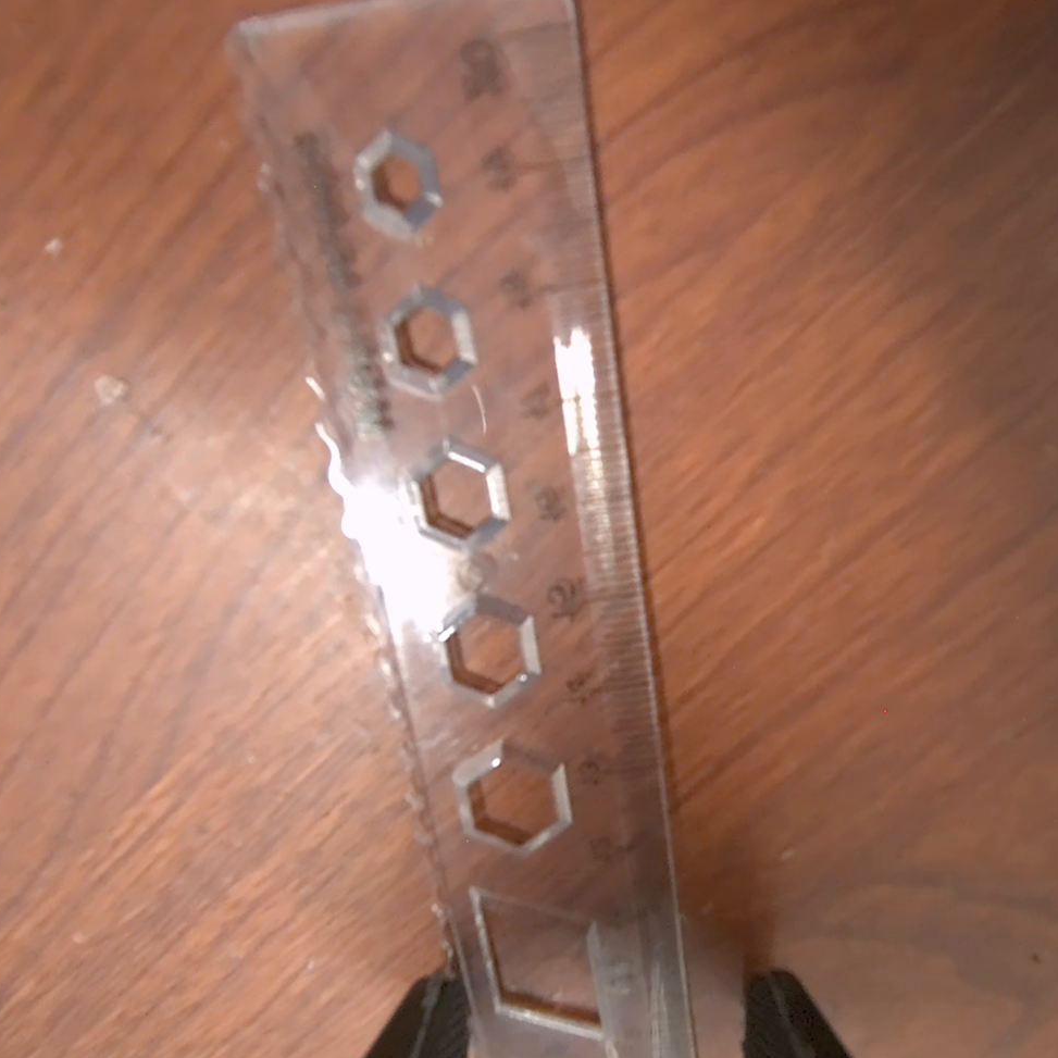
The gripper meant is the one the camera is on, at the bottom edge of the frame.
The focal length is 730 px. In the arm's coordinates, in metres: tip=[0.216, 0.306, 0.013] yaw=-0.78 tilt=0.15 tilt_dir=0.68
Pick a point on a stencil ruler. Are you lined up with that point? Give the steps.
Stencil ruler: pixel (582, 472)
Where the gripper would land: (623, 992)
Gap right in the image: about -0.005 m
Gap up in the image: about 0.066 m
Image right, in the arm's axes = (cos(yaw), sin(yaw)) = (cos(-0.78), sin(-0.78)) = (0.711, -0.703)
Image up, in the arm's axes = (-sin(yaw), cos(yaw)) = (0.703, 0.711)
Move = gap right * image right + gap up * image up = -0.005 * (0.711, -0.703) + 0.066 * (0.703, 0.711) = (0.043, 0.050) m
Target = tip + move = (0.216, 0.306) + (0.043, 0.050) = (0.259, 0.356) m
Distance to move = sqrt(0.043^2 + 0.050^2) = 0.066 m
Lined up (within 0.02 m)? 0.066 >= 0.02, so no
